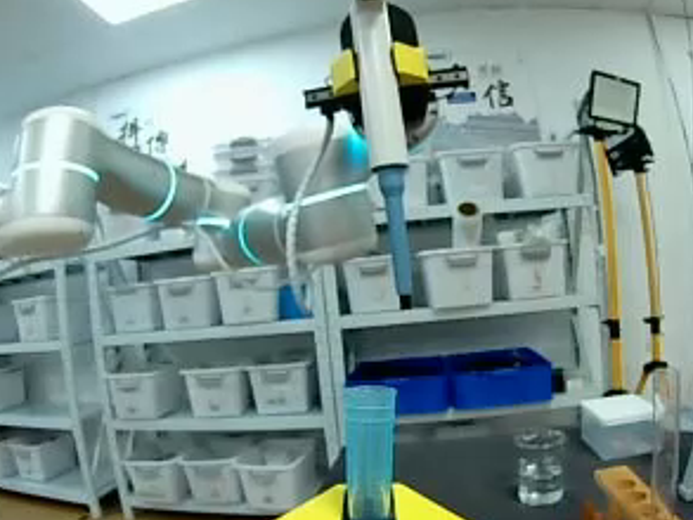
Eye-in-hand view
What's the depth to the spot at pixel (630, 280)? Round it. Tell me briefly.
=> Looks like 8 ft.
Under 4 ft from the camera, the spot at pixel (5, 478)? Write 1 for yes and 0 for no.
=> 0
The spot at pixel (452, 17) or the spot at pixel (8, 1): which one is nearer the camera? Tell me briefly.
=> The spot at pixel (8, 1).
